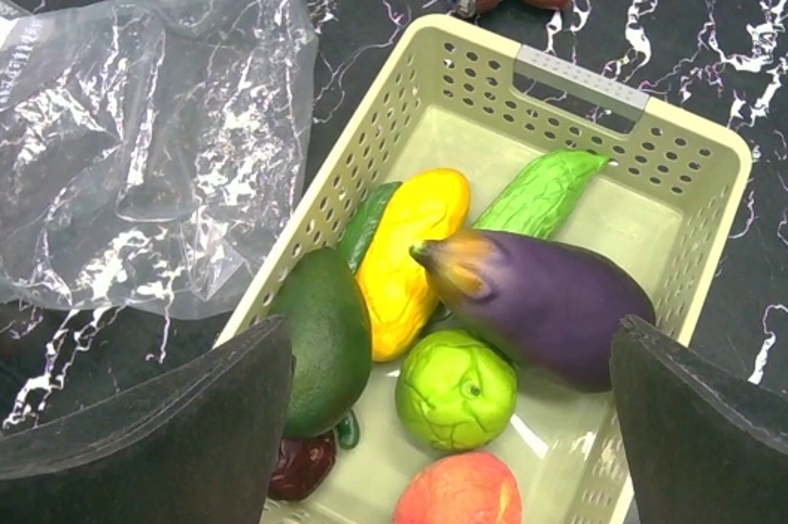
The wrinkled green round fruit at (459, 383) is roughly 6.2 centimetres across.
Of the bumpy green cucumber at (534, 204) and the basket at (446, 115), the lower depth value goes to the bumpy green cucumber.
